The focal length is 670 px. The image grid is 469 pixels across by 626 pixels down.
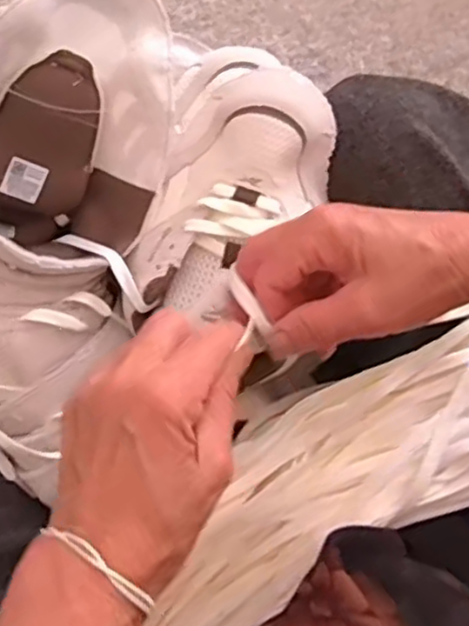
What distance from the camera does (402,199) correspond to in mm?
429

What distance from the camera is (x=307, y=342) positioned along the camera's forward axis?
35.1 centimetres

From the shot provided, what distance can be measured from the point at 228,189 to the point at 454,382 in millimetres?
170

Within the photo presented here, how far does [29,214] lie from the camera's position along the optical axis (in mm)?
455

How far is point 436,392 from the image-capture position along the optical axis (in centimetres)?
42.2

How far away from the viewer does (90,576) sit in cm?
28.9

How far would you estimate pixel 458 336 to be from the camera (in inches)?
16.98

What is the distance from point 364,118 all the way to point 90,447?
273 mm

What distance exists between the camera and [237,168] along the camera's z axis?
1.365ft

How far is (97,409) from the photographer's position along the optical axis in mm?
309

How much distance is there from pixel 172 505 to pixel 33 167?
0.784 ft

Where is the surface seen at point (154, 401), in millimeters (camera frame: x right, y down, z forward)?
(-35, 35, 293)

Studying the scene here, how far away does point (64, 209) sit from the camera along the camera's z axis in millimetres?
449

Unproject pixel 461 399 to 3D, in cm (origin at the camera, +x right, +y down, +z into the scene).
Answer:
(12.4, 4.3, 40.9)

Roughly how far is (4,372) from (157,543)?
170 mm

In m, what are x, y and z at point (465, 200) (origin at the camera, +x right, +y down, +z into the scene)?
(0.140, -0.072, 0.423)
